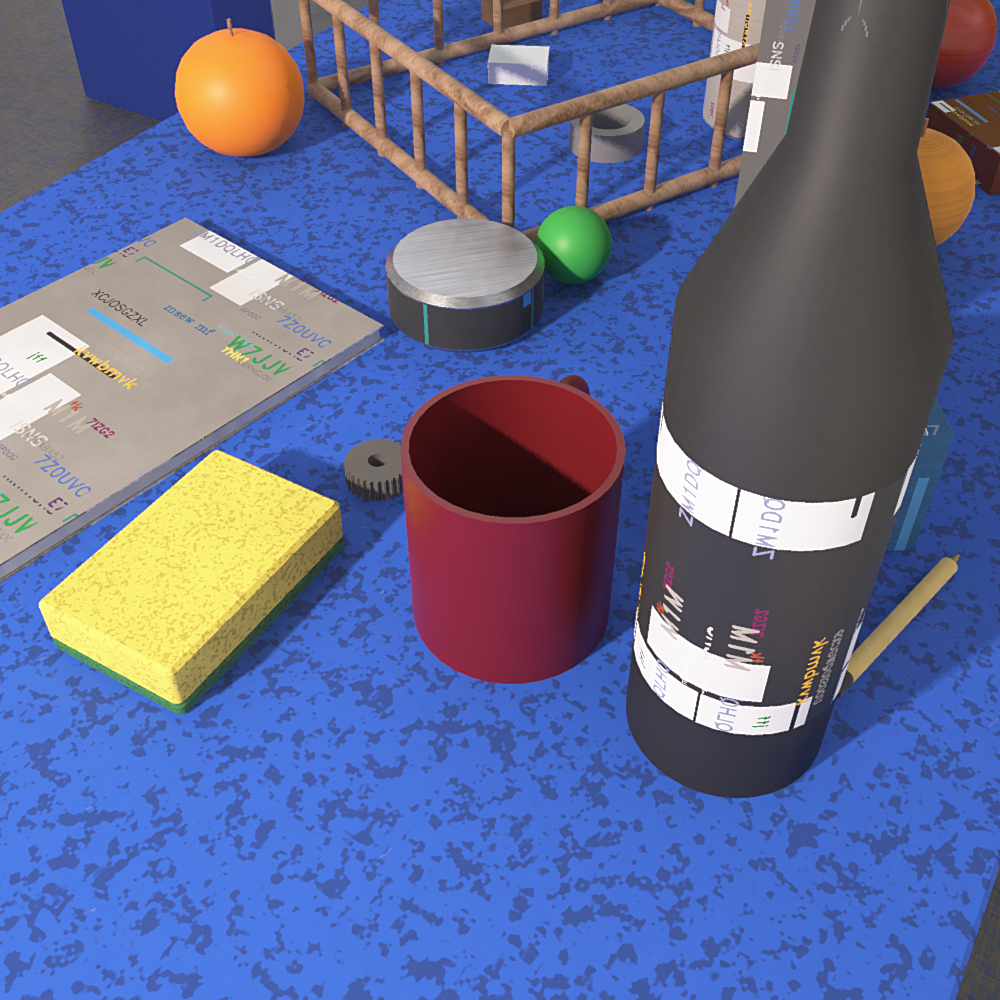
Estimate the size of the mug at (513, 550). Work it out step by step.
True size ~ 12.1 cm
Opposite edges: (513, 375), (513, 683)
Size in pixels = 683 - 375 = 308 px
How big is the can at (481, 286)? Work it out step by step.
True size ~ 8.2 cm
Opposite edges: (387, 286), (543, 286)
Size in pixels = 543 - 387 = 156 px
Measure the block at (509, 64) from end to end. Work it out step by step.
True size ~ 4.3 cm
Opposite edges: (488, 64), (548, 66)
Size in pixels = sqrt((548 - 488)**2 + (66 - 64)**2) = 60 px
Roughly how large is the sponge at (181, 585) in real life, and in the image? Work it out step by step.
True size ~ 11.0 cm
Opposite edges: (100, 671), (283, 478)
Size in pixels = sqrt((283 - 100)**2 + (671 - 478)**2) = 266 px
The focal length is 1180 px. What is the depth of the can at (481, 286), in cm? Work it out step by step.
Depth = focal length * true size / size in pixels = 1180 * 8.2 / 156 = 62.0 cm
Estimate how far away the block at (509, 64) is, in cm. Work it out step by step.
Depth = focal length * true size / size in pixels = 1180 * 4.3 / 60 = 84.6 cm
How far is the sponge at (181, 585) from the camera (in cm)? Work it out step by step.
Depth = focal length * true size / size in pixels = 1180 * 11.0 / 266 = 48.8 cm
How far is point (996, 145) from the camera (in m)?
0.73
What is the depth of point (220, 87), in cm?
72.1
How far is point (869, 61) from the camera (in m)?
0.26
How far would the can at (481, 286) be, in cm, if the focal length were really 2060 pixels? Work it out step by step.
Depth = focal length * true size / size in pixels = 2060 * 8.2 / 156 = 108.3 cm
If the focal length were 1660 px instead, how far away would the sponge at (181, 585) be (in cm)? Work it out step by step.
Depth = focal length * true size / size in pixels = 1660 * 11.0 / 266 = 68.6 cm
